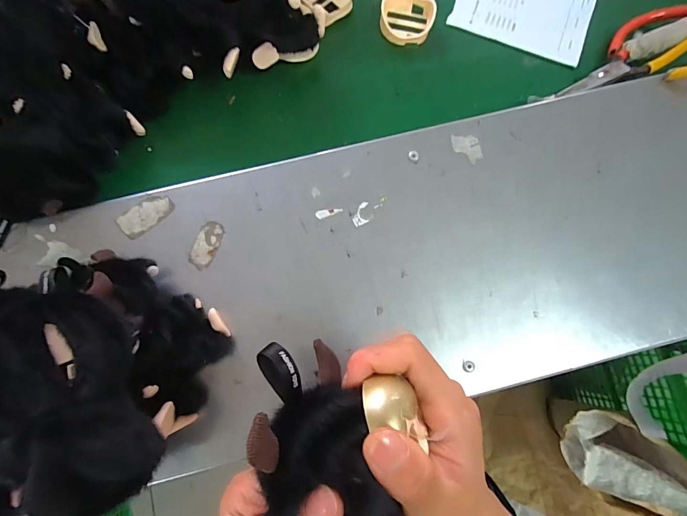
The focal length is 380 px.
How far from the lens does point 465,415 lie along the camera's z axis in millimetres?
189

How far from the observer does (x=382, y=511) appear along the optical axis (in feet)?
0.541

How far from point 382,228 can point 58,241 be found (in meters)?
0.282

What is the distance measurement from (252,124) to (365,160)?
0.446 ft

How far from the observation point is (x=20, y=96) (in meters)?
0.314

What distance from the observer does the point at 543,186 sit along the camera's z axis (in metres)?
0.350

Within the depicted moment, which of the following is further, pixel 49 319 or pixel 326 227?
pixel 326 227

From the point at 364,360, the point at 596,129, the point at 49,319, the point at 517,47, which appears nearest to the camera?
the point at 364,360

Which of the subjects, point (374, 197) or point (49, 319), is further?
point (374, 197)

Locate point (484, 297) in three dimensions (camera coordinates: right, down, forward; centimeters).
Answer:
(11.9, 3.5, 32.2)

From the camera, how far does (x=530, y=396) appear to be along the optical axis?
2.455ft

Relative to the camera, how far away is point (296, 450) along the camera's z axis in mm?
170

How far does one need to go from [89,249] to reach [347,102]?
286 mm

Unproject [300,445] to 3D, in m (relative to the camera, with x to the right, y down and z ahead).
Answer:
(-0.020, 0.088, 0.171)

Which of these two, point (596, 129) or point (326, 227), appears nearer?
point (326, 227)

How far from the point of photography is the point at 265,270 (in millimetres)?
323

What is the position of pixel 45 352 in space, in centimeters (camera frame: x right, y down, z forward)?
(-17.8, 5.7, 21.5)

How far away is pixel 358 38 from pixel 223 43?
0.145 metres

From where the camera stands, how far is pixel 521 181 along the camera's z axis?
35.1 centimetres

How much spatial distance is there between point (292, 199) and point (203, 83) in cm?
15.4

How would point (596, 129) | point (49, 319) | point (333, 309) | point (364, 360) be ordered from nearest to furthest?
point (364, 360), point (49, 319), point (333, 309), point (596, 129)

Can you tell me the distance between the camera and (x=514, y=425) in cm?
74.3

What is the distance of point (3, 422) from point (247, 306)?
167 mm
